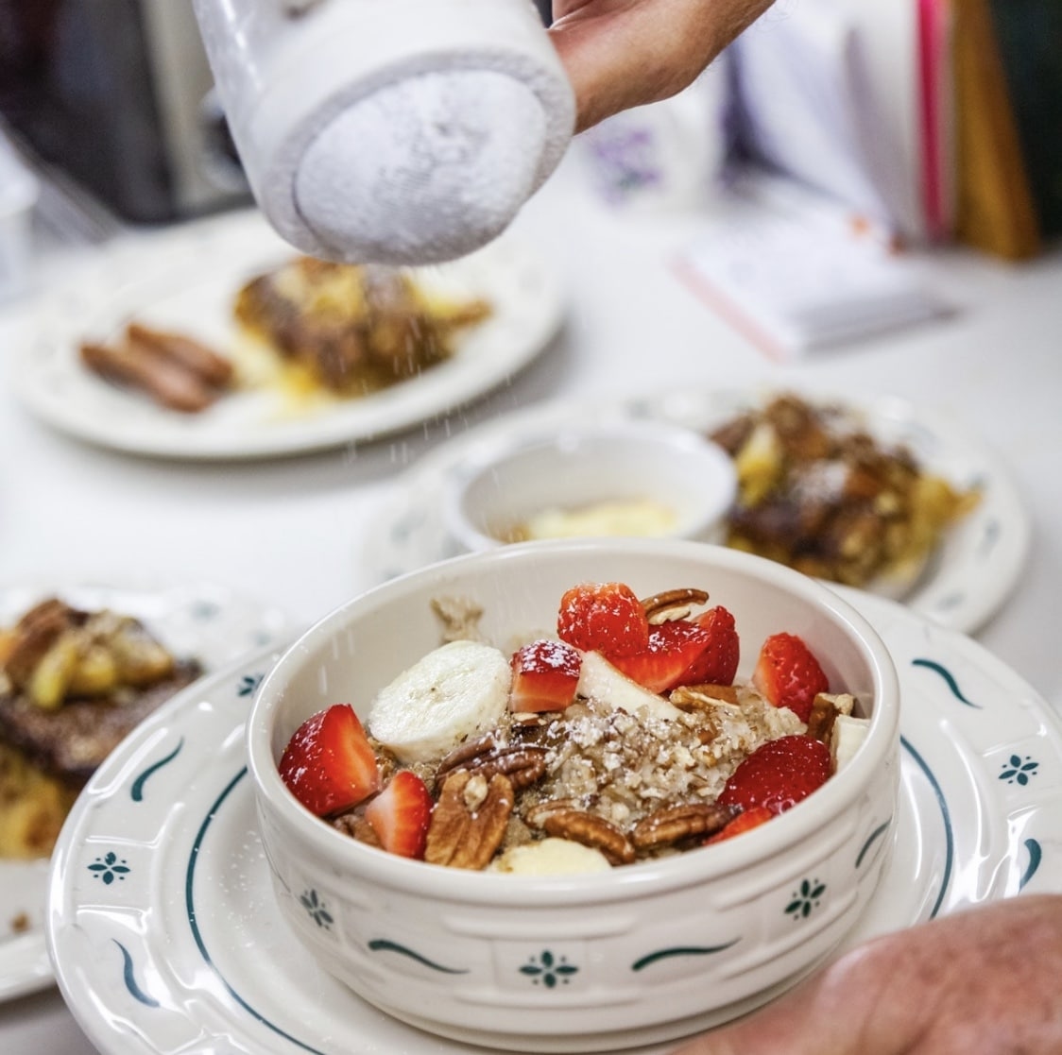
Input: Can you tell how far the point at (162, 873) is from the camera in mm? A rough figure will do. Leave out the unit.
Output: 504
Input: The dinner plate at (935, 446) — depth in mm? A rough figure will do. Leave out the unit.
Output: 783
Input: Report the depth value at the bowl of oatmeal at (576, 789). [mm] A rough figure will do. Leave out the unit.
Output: 481
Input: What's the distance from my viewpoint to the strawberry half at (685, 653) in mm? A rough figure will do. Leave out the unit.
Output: 516
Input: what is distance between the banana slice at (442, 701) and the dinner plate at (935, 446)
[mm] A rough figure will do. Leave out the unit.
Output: 327
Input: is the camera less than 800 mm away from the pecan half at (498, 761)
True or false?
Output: true
